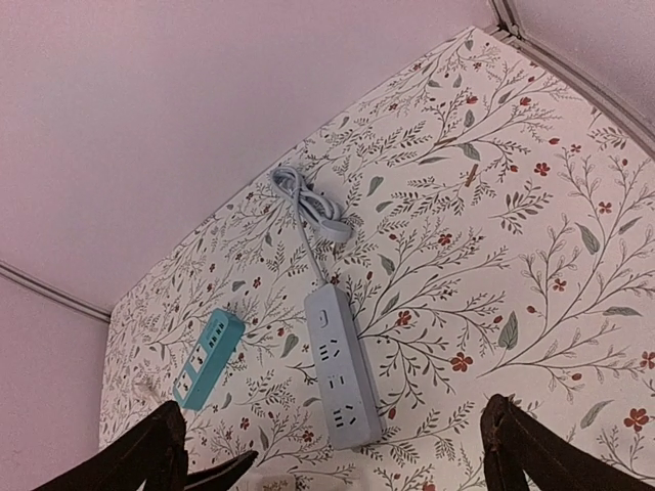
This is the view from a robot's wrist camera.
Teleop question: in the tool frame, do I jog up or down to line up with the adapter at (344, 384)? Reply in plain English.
Move down.
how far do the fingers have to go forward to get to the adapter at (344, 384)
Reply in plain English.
Around 16.3 centimeters forward.
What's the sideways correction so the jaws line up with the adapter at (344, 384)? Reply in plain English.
1.4 centimeters to the right, roughly.
